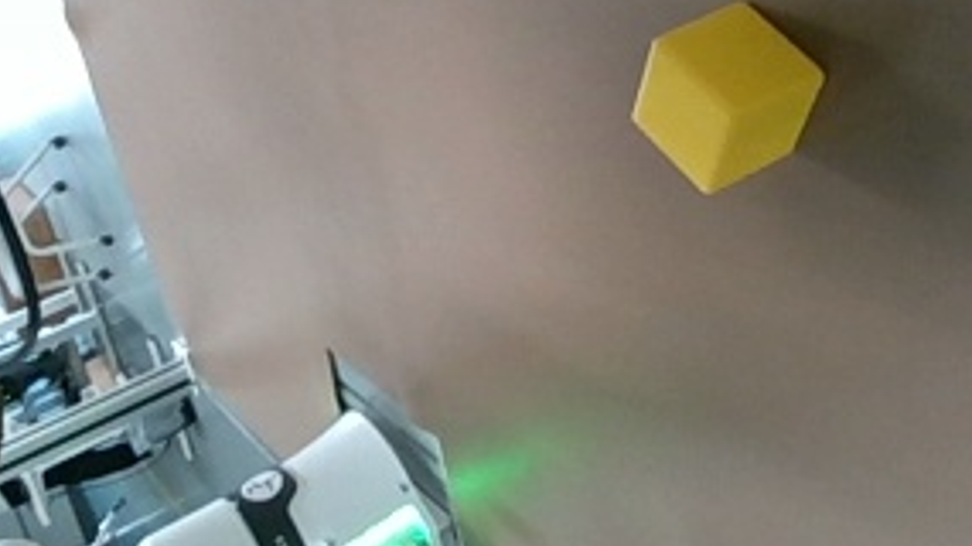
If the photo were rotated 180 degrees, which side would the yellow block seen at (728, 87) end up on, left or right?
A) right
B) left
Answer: B
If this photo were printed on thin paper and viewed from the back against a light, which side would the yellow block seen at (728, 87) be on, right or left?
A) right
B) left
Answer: B
